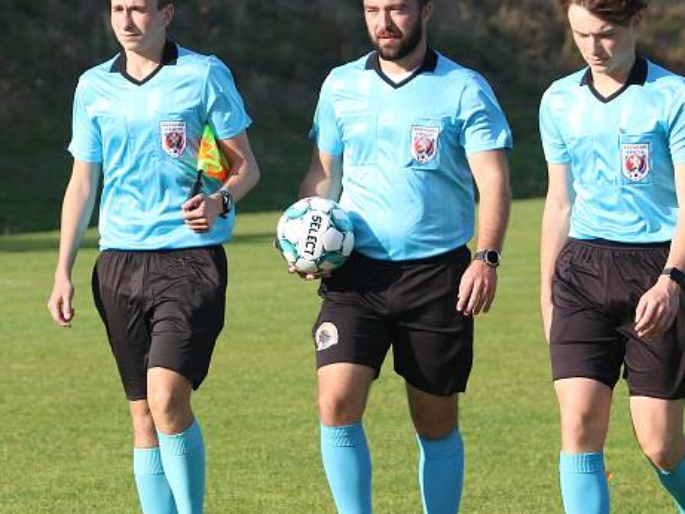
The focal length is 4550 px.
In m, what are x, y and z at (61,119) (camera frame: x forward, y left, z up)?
(67.04, 4.13, 2.02)

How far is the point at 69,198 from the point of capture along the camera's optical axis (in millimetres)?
15029

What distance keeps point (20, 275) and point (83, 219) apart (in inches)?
997

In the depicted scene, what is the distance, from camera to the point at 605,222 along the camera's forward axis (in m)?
14.2

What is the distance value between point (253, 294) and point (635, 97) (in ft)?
76.0

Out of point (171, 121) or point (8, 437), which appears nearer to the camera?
point (171, 121)

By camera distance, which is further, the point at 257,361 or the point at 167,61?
the point at 257,361

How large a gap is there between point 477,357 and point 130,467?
353 inches

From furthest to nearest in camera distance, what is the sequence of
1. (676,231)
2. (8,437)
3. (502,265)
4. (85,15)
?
(85,15) > (502,265) > (8,437) > (676,231)

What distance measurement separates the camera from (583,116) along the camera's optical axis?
1412 cm

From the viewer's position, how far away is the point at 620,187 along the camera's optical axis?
1413cm

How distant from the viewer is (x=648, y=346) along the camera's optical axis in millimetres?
14108

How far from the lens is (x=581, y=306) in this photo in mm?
14175

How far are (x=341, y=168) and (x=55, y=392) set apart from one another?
10954mm

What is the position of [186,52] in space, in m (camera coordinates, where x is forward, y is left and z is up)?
(14.89, 0.51, 0.67)

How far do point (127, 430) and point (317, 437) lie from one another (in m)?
1.09

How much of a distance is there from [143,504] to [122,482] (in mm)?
5152

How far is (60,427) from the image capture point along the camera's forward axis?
76.3ft

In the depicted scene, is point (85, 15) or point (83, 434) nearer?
point (83, 434)

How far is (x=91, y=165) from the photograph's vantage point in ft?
48.8

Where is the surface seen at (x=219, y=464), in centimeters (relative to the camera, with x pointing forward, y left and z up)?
(2086, 56, -95)

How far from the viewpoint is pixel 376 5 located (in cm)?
1437

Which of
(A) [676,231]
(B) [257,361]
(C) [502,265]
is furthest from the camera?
(C) [502,265]
